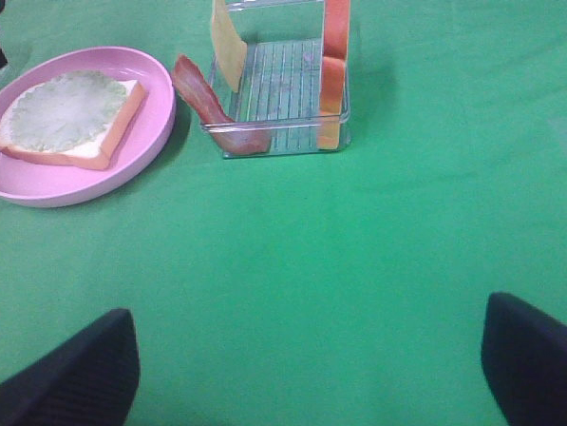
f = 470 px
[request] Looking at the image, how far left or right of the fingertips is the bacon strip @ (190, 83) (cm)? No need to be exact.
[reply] left 9 cm
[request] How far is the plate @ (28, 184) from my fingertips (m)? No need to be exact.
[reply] approximately 0.41 m
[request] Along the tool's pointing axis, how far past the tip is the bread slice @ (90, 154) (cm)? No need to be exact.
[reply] approximately 33 cm
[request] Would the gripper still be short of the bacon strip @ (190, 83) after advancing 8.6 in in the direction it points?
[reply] yes
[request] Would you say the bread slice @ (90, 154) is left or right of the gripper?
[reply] left
